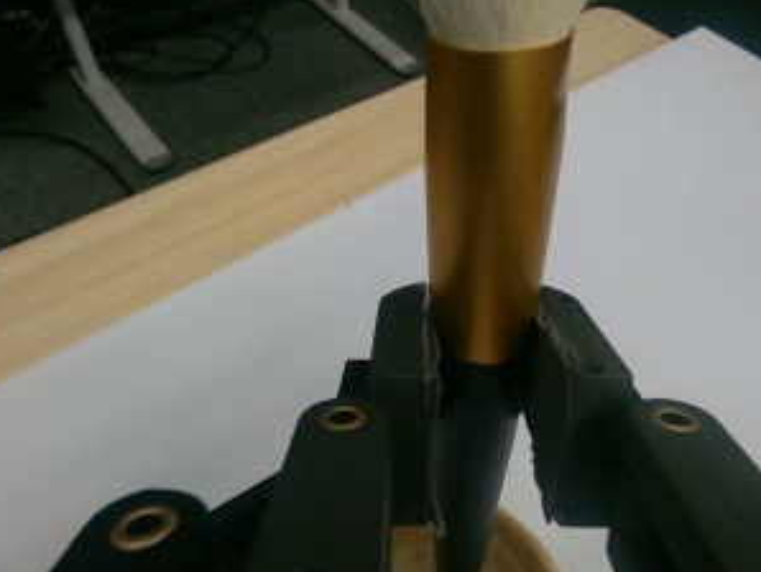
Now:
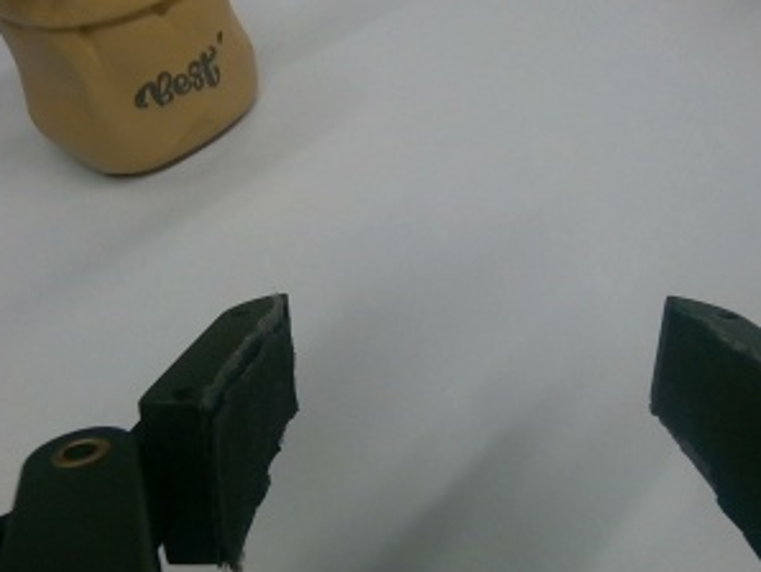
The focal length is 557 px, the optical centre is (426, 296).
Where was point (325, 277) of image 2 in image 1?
out of view
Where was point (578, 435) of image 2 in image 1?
out of view
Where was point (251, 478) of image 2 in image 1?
on the gripper
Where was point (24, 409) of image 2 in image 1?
out of view
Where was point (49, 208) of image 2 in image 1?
out of view
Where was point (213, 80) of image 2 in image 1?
out of view
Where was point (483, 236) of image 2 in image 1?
out of view
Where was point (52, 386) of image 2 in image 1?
out of view
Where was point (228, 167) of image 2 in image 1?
out of view
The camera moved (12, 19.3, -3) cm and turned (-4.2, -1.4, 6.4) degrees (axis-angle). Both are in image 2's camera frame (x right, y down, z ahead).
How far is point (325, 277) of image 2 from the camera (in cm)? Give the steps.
Same point in image 1: out of view, so can't triangulate
Depth ≈ 19.6 cm
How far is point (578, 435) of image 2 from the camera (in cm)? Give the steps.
Same point in image 1: out of view, so can't triangulate
Depth ≈ 16.9 cm
